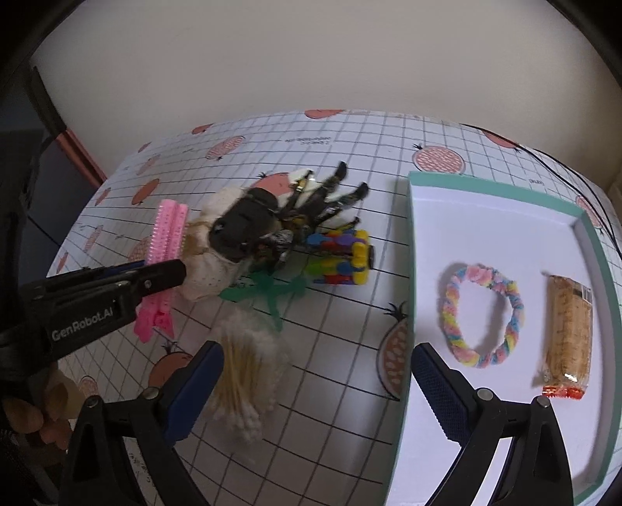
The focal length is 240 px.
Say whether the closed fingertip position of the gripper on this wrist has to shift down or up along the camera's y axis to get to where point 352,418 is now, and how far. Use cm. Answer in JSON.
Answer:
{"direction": "down", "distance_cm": 5.5}

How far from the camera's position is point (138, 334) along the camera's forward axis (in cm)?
14.0

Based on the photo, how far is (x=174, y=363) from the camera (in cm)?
17.1

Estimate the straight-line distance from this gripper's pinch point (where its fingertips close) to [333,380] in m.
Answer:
0.04

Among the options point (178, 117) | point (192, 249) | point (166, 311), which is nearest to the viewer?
point (166, 311)

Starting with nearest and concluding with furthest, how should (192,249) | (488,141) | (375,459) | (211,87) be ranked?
(375,459) → (192,249) → (488,141) → (211,87)

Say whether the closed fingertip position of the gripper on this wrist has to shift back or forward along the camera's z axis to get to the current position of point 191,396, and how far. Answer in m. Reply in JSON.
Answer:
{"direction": "back", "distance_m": 0.058}

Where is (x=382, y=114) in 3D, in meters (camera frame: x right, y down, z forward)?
(0.104, -0.247, 0.298)

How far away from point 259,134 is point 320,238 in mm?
285

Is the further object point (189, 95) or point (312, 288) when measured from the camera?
point (189, 95)

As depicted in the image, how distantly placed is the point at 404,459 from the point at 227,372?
126 mm

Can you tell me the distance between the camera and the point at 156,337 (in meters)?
0.19

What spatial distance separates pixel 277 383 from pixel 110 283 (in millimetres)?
117

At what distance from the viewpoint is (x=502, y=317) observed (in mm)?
135

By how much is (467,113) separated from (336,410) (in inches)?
18.76

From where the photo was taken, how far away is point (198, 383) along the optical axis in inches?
3.09

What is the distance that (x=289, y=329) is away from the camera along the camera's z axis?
0.17 m

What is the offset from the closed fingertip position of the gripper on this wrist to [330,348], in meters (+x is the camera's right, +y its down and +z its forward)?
(0.009, 0.014, 0.028)

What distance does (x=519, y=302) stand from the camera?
0.12 meters

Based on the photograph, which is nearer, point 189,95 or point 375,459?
point 375,459

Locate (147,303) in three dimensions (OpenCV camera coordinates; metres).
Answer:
(-0.121, 0.021, 0.141)

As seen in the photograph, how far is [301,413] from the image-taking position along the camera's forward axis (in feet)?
0.45

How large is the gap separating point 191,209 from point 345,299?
226mm

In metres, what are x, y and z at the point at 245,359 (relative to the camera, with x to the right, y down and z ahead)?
(-0.043, 0.052, 0.136)

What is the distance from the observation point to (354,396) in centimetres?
13.8

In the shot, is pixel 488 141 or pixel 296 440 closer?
pixel 296 440

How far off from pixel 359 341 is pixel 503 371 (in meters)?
0.11
